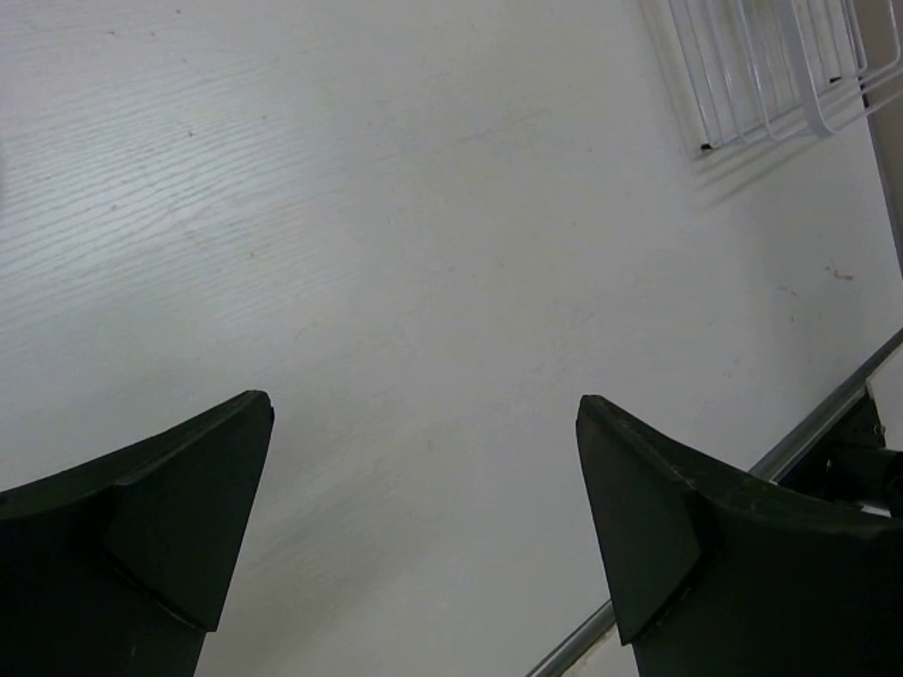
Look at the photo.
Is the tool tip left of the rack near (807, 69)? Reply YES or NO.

YES

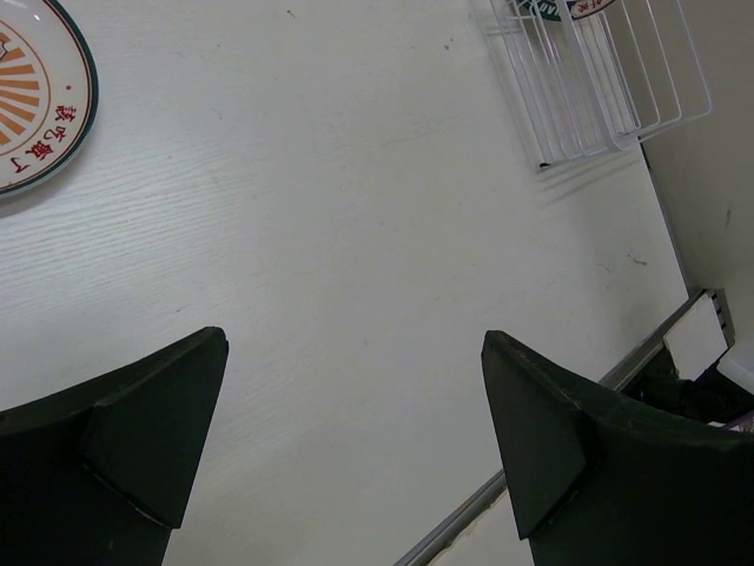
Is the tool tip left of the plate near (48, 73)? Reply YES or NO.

NO

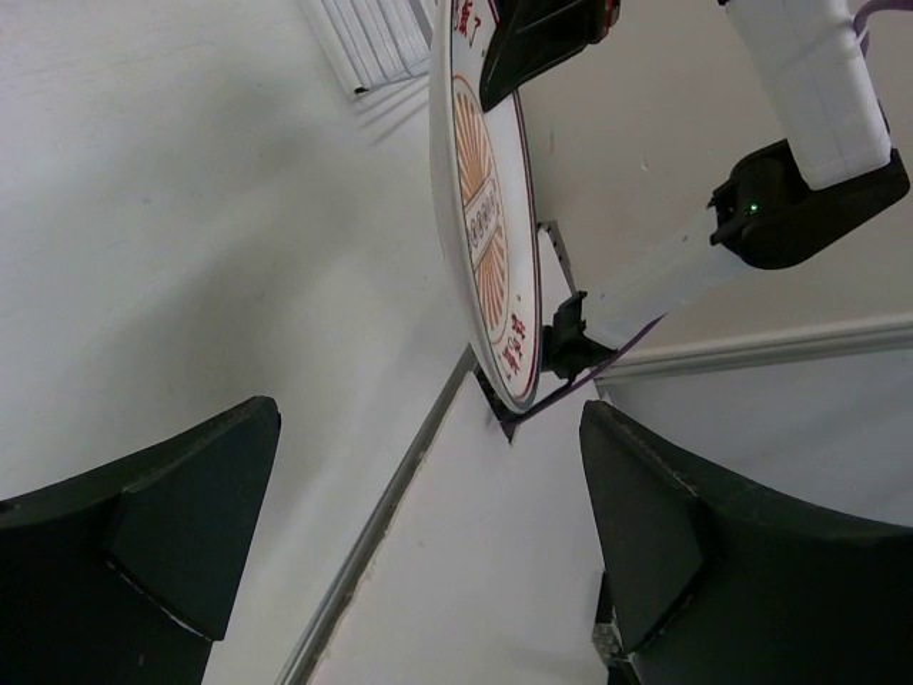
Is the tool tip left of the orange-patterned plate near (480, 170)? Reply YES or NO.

YES

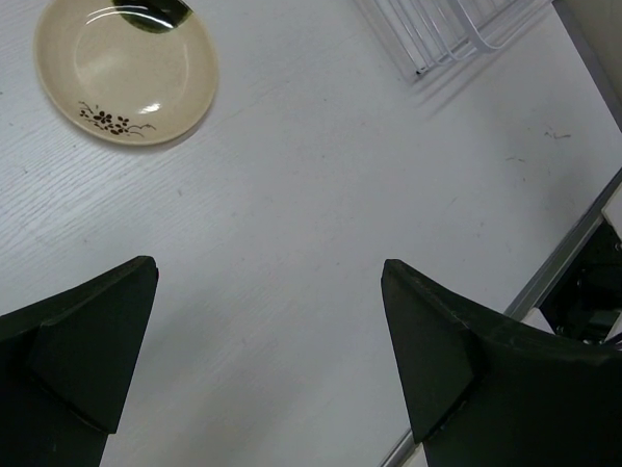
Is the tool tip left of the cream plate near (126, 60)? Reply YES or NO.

NO

